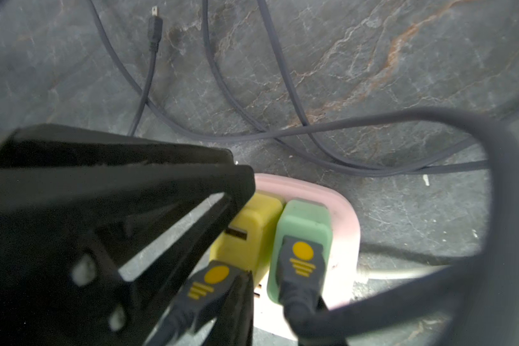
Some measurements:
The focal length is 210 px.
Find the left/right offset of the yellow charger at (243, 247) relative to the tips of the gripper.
Left by 1.5 centimeters

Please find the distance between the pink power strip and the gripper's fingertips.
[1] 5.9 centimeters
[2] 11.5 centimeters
1

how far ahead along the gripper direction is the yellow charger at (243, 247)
0.9 centimeters

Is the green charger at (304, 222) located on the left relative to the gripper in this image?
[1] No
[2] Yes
1

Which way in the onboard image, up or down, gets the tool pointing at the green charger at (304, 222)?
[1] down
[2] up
2

